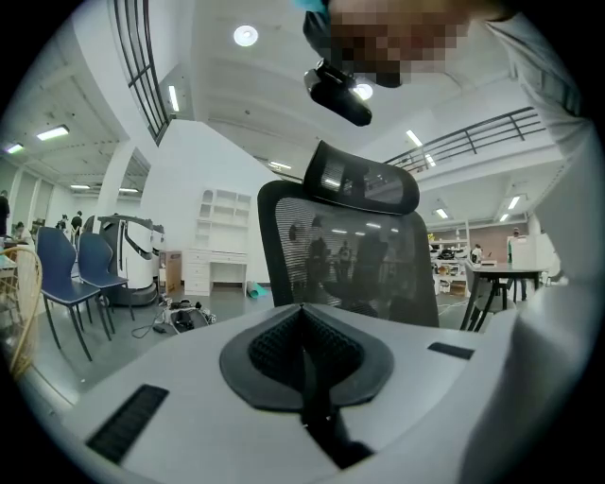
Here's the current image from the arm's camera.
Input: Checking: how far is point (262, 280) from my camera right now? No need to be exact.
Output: 2.9 m
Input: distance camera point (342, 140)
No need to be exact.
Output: 5.4 m
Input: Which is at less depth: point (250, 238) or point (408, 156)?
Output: Point (250, 238)
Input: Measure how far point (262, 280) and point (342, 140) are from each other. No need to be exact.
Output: 6.3 m
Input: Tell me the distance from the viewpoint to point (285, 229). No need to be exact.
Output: 0.3 m
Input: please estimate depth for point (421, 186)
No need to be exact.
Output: 2.7 m
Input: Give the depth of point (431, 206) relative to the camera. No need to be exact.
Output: 3.6 m
